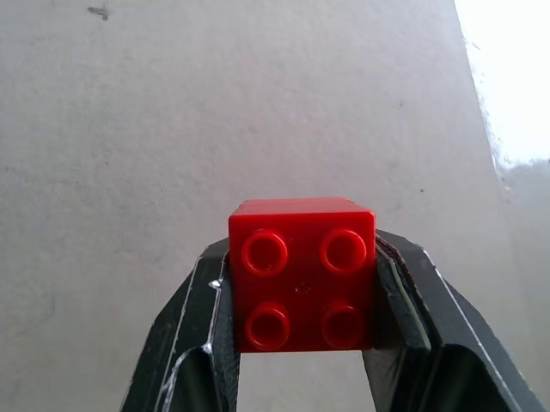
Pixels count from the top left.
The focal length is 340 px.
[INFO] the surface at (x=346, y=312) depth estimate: 71 millimeters
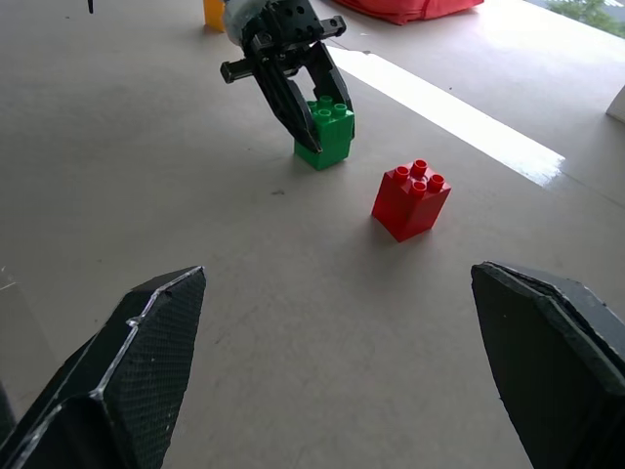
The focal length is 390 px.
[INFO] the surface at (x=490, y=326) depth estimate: 90 millimeters
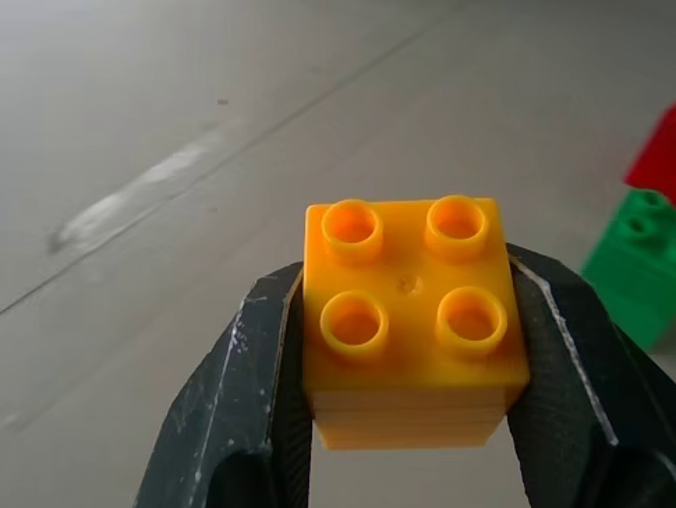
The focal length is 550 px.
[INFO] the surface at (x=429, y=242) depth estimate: 87 millimeters
